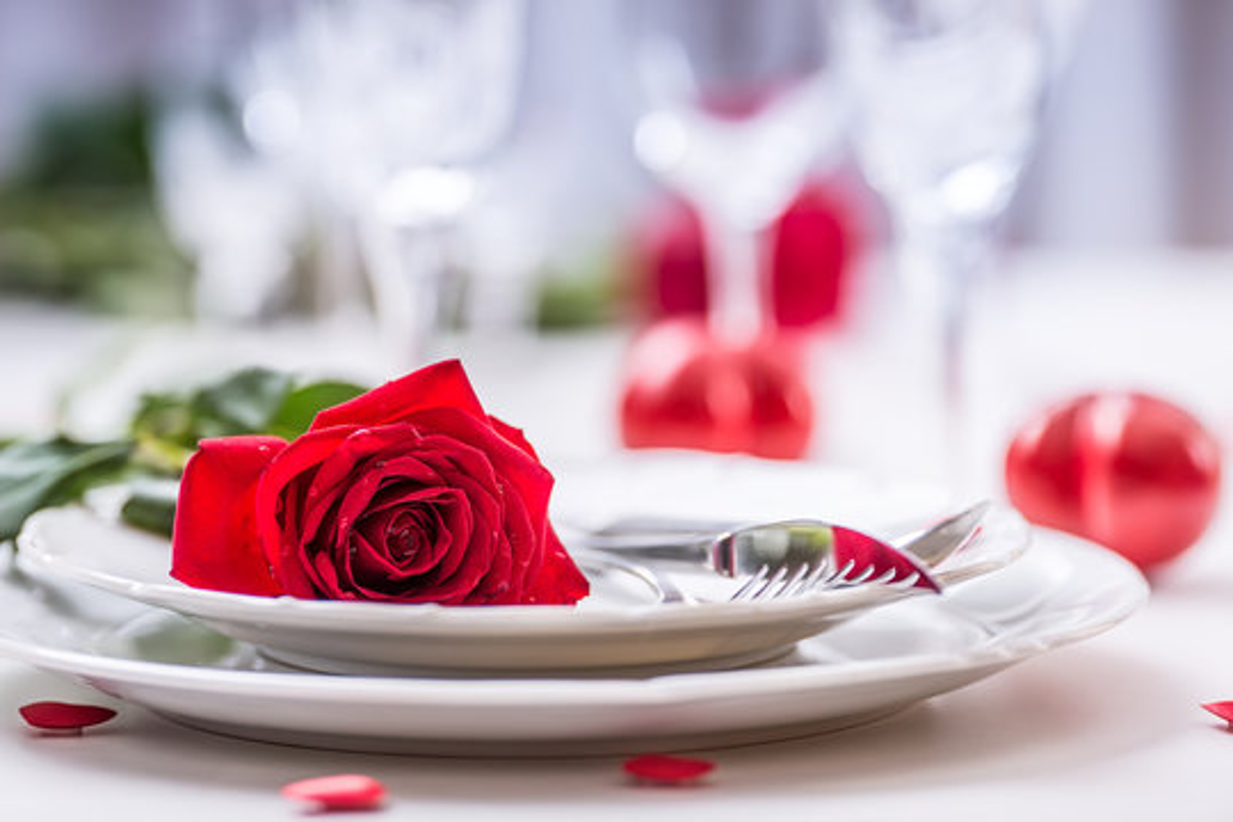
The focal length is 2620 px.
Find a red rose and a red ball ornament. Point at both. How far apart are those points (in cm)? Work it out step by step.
Red rose: at (377, 508), depth ≈ 53.5 cm
Red ball ornament: at (1117, 473), depth ≈ 75.5 cm
Gap across the image ≈ 19.3 cm
Depth gap = 75.5 - 53.5 = 22.0 cm
Total distance = √(gap across the image² + depth gap²) = √(19.3² + 22.0²) = 29.3 cm
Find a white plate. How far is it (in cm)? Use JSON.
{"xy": [533, 629], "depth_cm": 50.8}
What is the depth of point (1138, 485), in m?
0.750
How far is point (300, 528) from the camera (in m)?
0.538
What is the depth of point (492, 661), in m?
0.527
